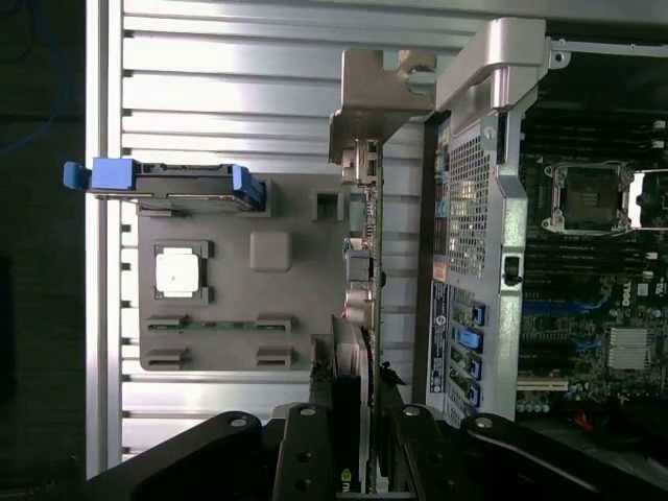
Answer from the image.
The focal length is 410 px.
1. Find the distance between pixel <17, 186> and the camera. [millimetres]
1199
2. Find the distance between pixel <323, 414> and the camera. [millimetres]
104
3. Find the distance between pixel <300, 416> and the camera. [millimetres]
102
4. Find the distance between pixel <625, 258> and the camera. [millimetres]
435
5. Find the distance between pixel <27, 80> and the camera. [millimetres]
1176
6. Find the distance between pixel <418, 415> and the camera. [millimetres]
105
